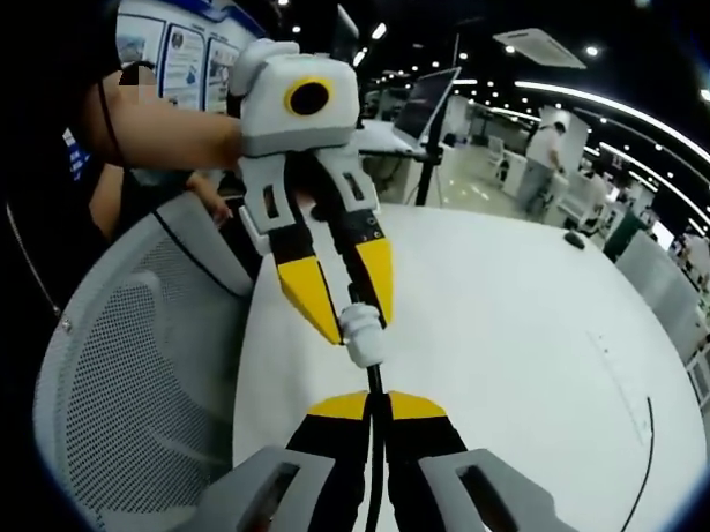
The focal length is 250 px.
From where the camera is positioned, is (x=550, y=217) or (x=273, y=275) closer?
(x=273, y=275)

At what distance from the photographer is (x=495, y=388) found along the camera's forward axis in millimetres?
231

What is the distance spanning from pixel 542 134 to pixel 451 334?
395.5 centimetres

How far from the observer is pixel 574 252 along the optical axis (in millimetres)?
568

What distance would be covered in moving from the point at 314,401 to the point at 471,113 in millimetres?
6387

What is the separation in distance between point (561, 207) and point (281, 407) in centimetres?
367.4

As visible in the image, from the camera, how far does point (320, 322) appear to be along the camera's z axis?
4.65 inches

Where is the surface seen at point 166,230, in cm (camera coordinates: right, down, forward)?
(-19.5, -3.8, 19.6)

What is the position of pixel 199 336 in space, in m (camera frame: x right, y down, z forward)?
(-0.165, 0.072, 0.212)

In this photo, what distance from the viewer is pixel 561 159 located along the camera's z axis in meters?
2.314

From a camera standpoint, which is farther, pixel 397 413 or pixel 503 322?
pixel 503 322

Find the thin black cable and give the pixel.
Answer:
(375, 439)

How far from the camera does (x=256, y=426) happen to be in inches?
7.30

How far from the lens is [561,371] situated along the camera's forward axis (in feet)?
0.788

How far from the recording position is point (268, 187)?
5.55 inches

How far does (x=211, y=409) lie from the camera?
18.1 centimetres

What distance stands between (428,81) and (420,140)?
274mm

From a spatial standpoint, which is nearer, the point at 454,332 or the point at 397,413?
the point at 397,413
